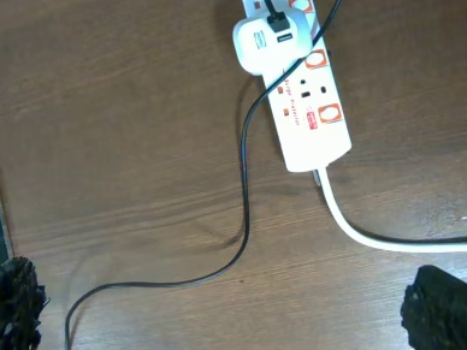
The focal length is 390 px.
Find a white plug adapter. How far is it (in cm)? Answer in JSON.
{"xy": [270, 49], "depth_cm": 35.1}
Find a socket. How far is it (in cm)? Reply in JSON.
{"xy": [307, 108], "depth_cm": 37.7}
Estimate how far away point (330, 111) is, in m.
0.376
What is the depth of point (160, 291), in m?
0.434
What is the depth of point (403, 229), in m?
0.388
